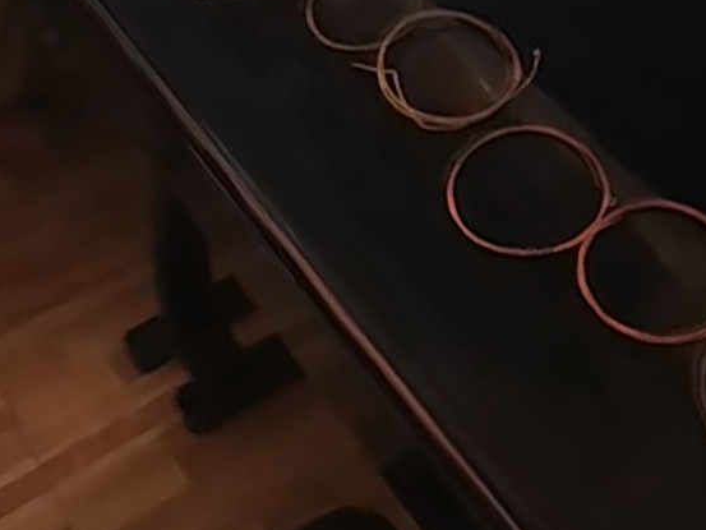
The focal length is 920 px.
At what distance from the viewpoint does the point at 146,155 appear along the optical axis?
58.13 inches

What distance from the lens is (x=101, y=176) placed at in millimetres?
1492

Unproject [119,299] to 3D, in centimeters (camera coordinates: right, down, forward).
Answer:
(-34.3, 5.0, 135.5)

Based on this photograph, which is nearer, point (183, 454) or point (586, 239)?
point (586, 239)

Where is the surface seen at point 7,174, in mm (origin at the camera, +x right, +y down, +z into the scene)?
(-598, -157, 1589)

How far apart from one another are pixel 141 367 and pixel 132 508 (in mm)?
197

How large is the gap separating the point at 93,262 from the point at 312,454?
0.476 m

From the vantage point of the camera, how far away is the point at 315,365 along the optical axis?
1303 mm

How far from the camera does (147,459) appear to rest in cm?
120.6

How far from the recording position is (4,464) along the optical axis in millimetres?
1210

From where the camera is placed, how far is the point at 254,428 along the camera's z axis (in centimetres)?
121.6

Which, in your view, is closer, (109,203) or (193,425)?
(193,425)

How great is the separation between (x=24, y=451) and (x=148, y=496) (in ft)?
0.595

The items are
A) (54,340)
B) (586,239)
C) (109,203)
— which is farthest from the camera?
(109,203)

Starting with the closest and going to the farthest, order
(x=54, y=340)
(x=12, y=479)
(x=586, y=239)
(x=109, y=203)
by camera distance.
(x=586, y=239), (x=12, y=479), (x=54, y=340), (x=109, y=203)

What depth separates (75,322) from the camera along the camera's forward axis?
4.397ft

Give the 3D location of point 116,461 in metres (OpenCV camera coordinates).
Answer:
(-0.306, 0.254, 1.207)

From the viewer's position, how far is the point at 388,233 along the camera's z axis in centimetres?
77.6

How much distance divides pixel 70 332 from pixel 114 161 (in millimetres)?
320

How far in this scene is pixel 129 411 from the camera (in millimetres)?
1238

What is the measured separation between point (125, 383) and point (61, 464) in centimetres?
12.9

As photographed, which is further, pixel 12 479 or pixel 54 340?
pixel 54 340

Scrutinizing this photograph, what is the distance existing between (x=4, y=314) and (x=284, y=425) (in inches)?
18.46
